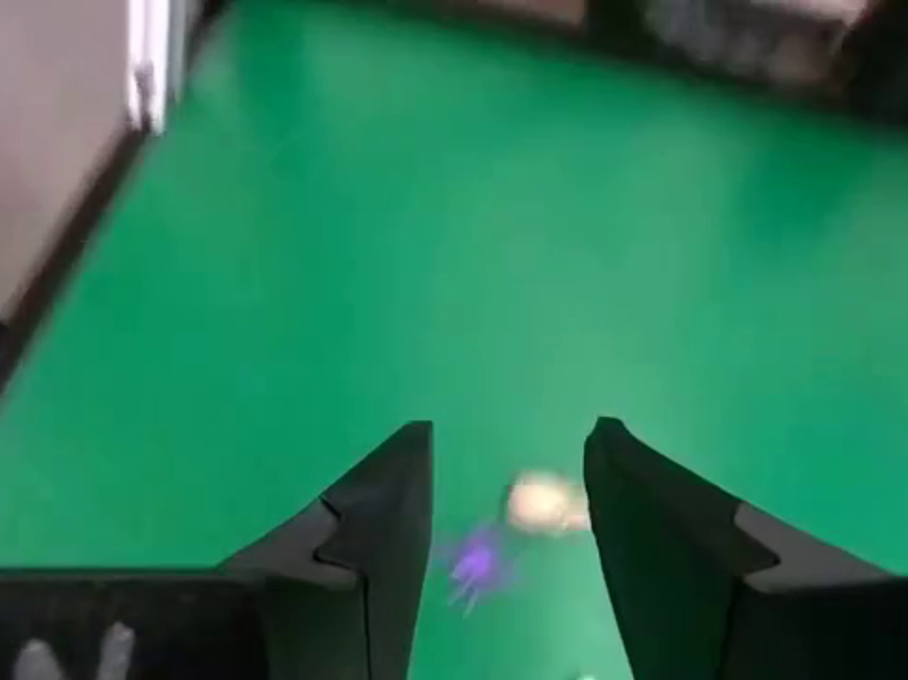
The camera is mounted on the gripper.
How far away is the purple spider @ (476, 565) from the hand's fingertips?
Answer: 5.5 inches
